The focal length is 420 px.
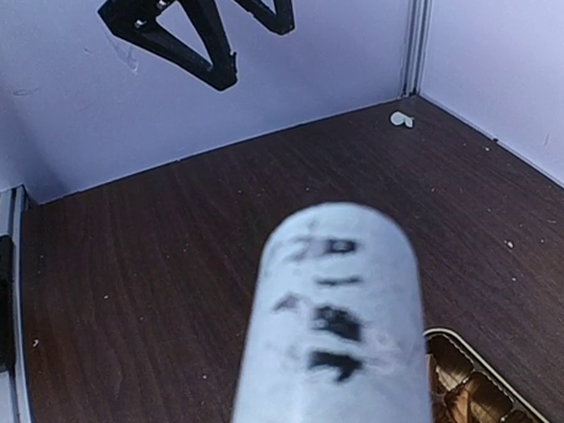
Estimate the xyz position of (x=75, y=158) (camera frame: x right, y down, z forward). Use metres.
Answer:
(-0.314, -0.076, 0.573)

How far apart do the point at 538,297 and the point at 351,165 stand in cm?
30.1

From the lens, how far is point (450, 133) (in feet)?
2.052

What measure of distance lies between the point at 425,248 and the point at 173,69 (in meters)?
0.421

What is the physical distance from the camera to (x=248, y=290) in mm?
406

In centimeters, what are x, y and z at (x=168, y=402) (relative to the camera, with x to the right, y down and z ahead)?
(-9.8, 15.9, 31.6)

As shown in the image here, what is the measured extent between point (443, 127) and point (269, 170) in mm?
304

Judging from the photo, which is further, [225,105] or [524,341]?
[225,105]

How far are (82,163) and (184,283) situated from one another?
299 millimetres

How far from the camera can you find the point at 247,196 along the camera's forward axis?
1.697 ft

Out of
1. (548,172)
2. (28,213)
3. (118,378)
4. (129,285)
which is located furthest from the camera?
(548,172)

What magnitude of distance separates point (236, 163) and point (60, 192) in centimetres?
28.8

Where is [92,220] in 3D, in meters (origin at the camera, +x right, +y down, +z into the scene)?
(-0.240, 0.014, 0.491)

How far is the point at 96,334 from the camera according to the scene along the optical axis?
1.204ft

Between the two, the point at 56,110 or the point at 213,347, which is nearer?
the point at 213,347

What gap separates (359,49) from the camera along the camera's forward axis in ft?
2.235

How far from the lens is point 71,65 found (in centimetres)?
49.4

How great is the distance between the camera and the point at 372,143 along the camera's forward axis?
0.603 m

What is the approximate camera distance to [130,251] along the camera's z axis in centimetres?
45.1

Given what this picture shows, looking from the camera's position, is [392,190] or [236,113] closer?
[392,190]

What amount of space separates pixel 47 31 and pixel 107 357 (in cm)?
40.6

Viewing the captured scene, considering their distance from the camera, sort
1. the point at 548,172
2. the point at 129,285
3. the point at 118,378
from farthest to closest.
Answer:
1. the point at 548,172
2. the point at 129,285
3. the point at 118,378

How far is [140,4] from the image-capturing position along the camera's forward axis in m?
0.189
